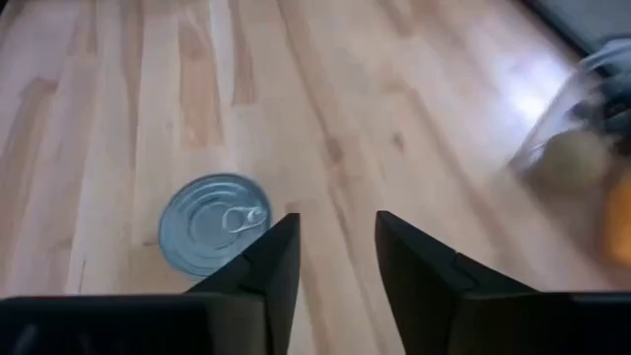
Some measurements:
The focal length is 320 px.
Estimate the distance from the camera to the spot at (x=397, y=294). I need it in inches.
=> The spot at (x=397, y=294) sits about 3.4 inches away.
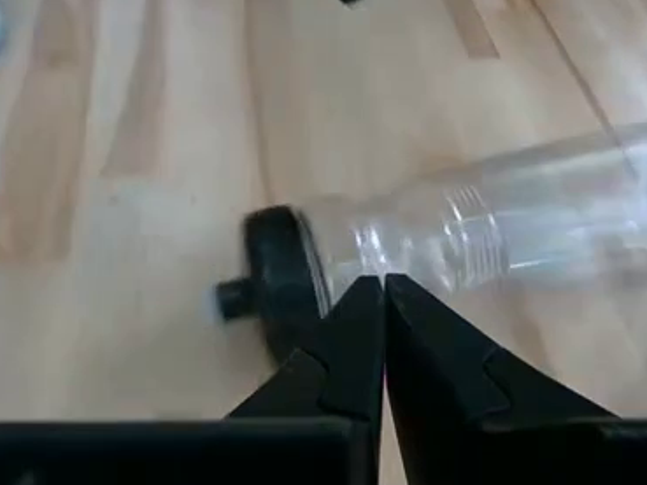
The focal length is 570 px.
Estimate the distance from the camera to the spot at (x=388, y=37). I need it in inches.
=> The spot at (x=388, y=37) sits about 14.9 inches away.
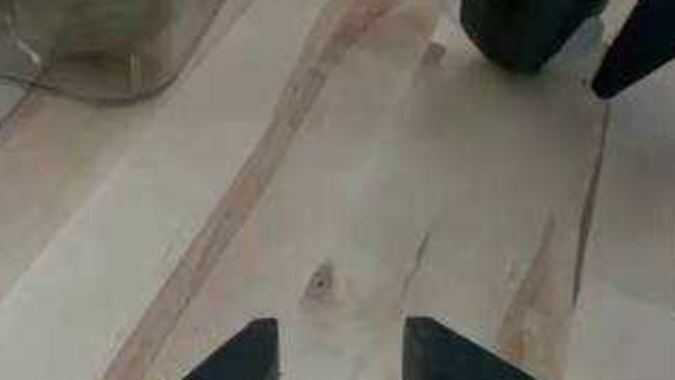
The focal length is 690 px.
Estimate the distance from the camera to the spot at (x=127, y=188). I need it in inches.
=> The spot at (x=127, y=188) sits about 10.0 inches away.
